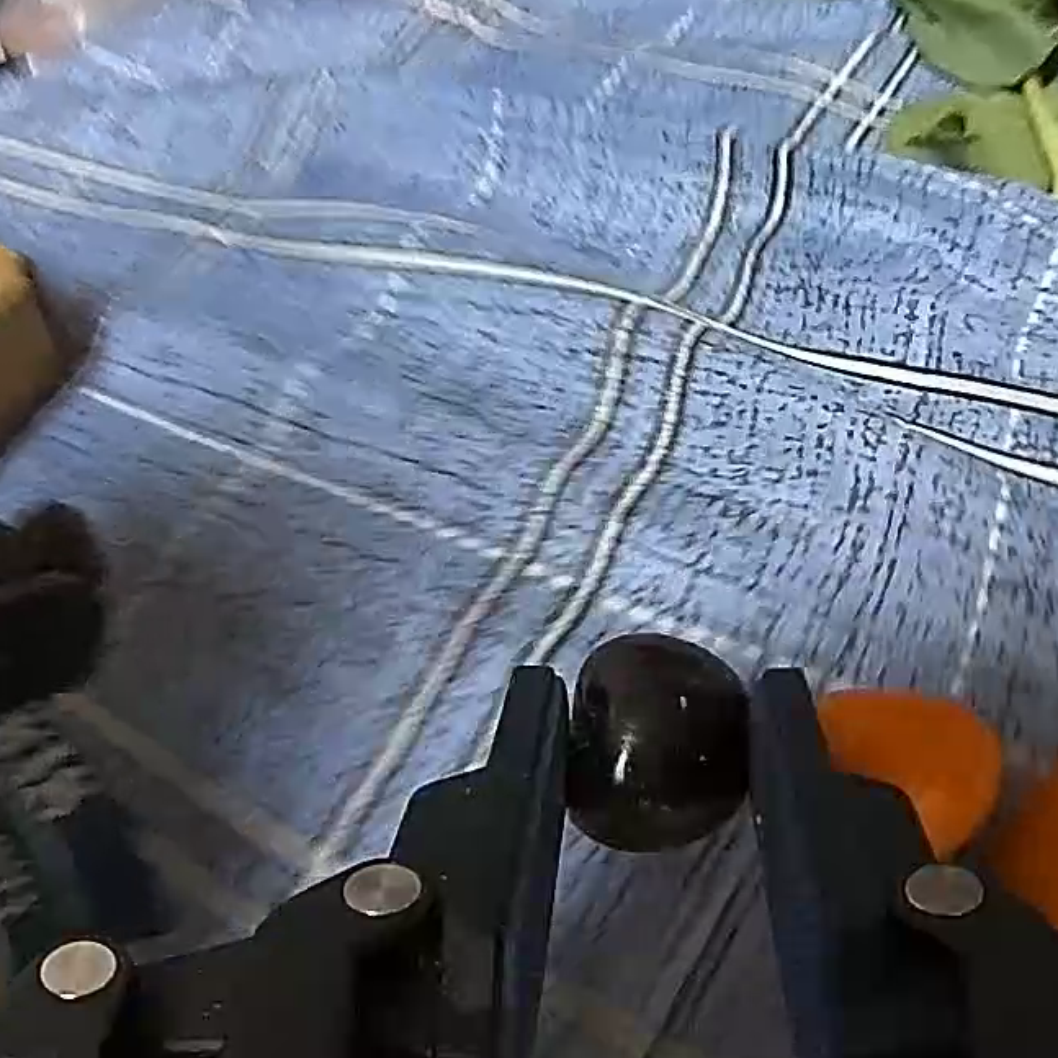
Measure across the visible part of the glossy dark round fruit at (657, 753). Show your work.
Real span ≈ 2.7 cm
Edges: (657, 633), (657, 852)
Apparent span = 852 - 633 = 219 px
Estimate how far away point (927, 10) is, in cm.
33.6
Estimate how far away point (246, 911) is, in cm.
14.6
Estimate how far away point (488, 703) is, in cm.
17.2
